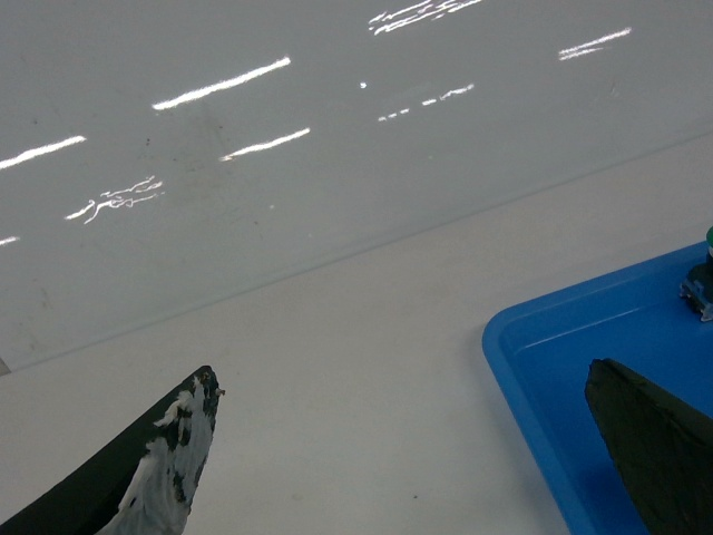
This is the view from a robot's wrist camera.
Pick the nearer of pixel (x=279, y=414) and pixel (x=475, y=148). pixel (x=279, y=414)
distance camera pixel (x=396, y=68)
Answer in centimeters. Round it. Just the number. 46
What depth would a depth sensor at the camera report for pixel (x=409, y=237)? Answer in centimeters. Round it. Just the number. 51
Work out how far pixel (x=535, y=185) is from the camera's viewpoint. Answer in centimeters. Round it. Just the number. 53
Camera distance of pixel (x=283, y=192)? Answer in centimeters. Round it. Just the number. 50
camera to pixel (x=491, y=67) distance pls
Answer in centimeters. Round it. Just the number. 47
Please determine how far apart pixel (x=279, y=414) and pixel (x=475, y=148) are. Answer in centimeters. Round it. Just the number. 35
